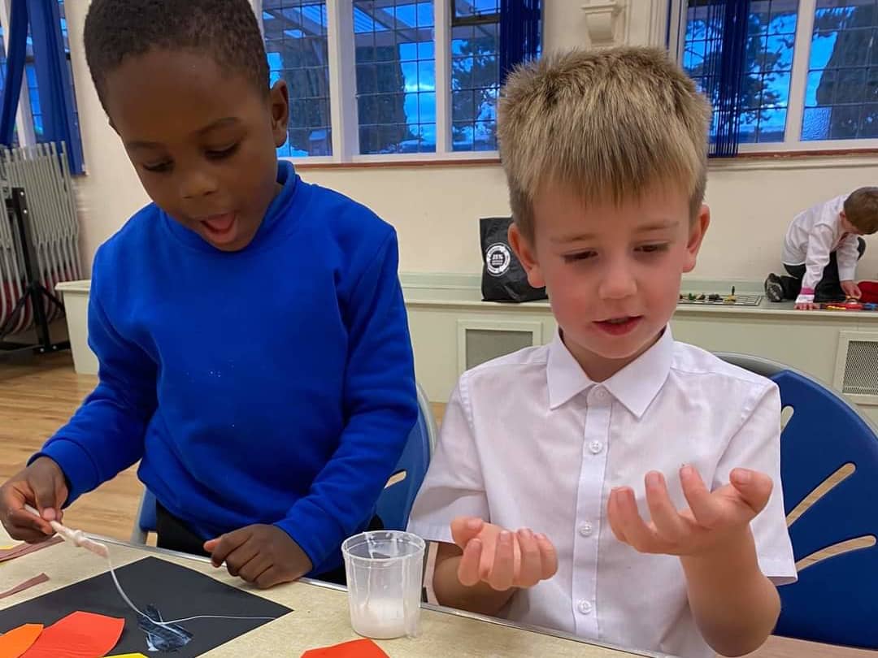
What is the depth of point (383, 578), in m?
0.604
